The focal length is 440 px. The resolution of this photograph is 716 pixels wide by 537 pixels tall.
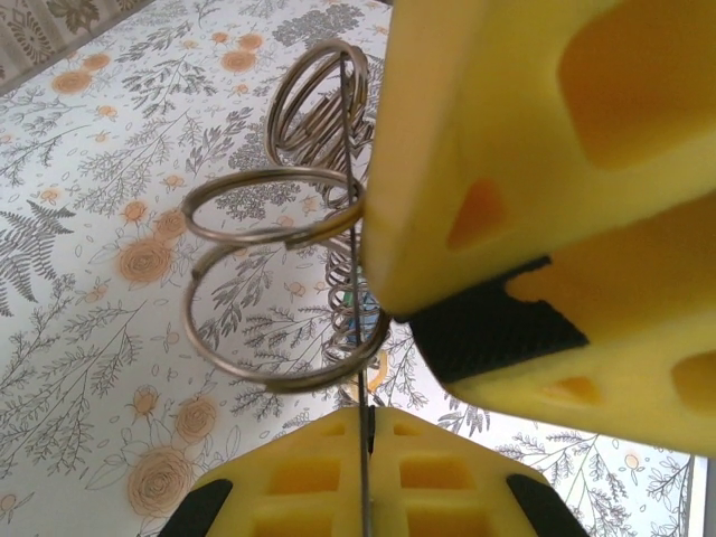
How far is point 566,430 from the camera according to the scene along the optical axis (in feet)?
1.000

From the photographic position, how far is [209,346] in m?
0.324

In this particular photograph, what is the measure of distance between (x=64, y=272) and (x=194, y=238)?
0.341 ft

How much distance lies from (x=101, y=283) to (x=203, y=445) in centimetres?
15.9

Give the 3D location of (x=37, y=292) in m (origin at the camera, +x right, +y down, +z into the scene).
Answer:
(-0.255, 0.018, 0.339)

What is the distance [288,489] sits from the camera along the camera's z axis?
0.073m

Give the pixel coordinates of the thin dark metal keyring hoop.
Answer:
(269, 175)

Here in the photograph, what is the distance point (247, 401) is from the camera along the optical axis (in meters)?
0.304

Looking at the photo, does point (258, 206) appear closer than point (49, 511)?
No

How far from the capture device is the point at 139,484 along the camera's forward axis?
273mm

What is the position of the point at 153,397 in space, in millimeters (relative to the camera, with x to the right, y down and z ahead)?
(-145, 90, 302)

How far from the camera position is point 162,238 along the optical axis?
373mm

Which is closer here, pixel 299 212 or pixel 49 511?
pixel 49 511

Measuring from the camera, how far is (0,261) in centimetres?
35.3

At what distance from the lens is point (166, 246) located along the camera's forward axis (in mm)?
369

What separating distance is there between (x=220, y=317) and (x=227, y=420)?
79 millimetres

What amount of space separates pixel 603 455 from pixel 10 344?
0.431 metres

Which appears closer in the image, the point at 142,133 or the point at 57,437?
the point at 57,437
